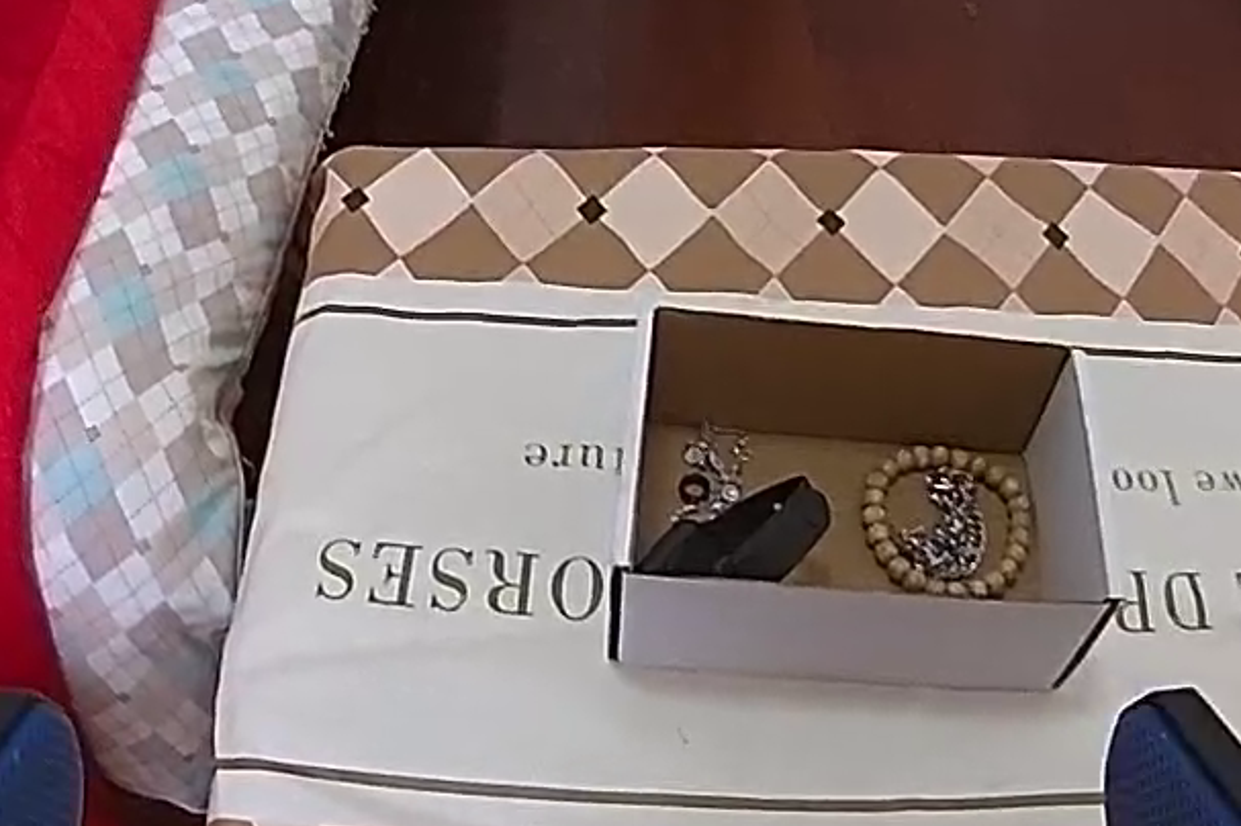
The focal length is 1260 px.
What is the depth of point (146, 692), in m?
0.560
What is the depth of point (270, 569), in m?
0.494
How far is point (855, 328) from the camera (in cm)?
49.1
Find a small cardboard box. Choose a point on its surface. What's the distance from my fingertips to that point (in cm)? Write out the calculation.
Where the fingertips would meet: pixel (584, 657), depth ≈ 13.1 cm
Small cardboard box: pixel (820, 395), depth ≈ 52.1 cm
Forward = object depth - fingertip depth = 52.1 - 13.1 = 39.0 cm
Right of the fingertips ≈ 9.9 cm
Down from the fingertips ≈ -0.7 cm
Total distance = sqrt(forward^2 + right^2 + down^2) = sqrt(39.0^2 + 9.9^2 + (-0.7)^2) = 40.2 cm
